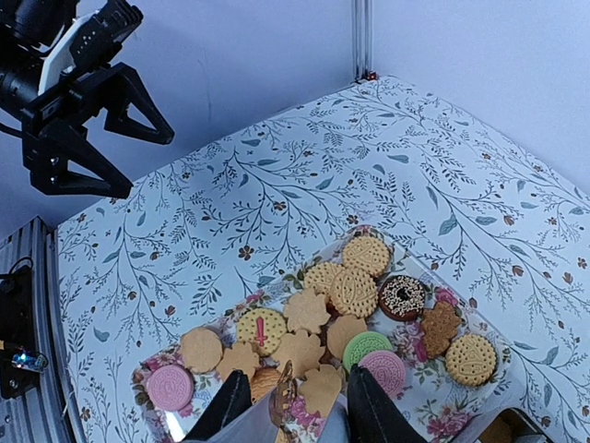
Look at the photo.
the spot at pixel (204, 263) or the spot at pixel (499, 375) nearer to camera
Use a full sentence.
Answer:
The nearer to the camera, of the spot at pixel (204, 263) and the spot at pixel (499, 375), is the spot at pixel (499, 375).
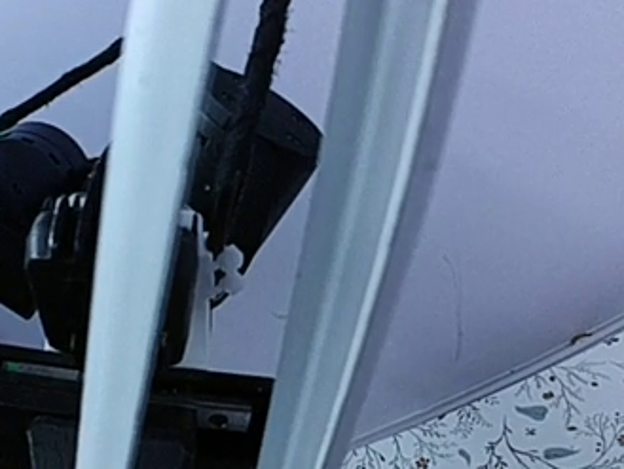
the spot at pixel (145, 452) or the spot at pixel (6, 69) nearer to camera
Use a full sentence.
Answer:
The nearer to the camera, of the spot at pixel (145, 452) and the spot at pixel (6, 69), is the spot at pixel (145, 452).
